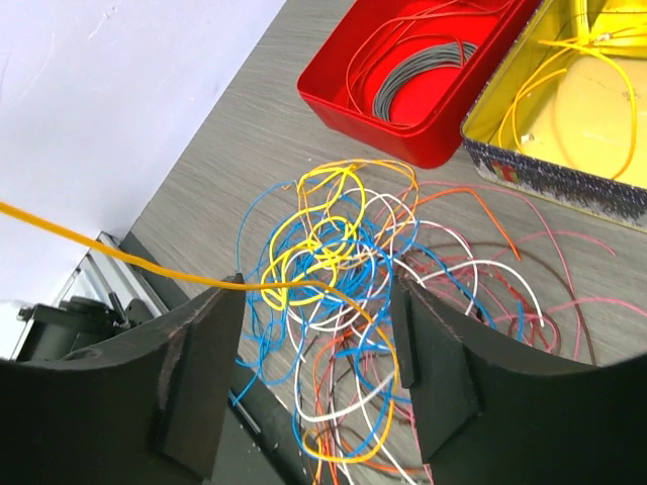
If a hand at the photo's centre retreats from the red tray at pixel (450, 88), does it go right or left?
left

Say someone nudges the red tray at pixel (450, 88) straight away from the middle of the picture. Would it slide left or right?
right

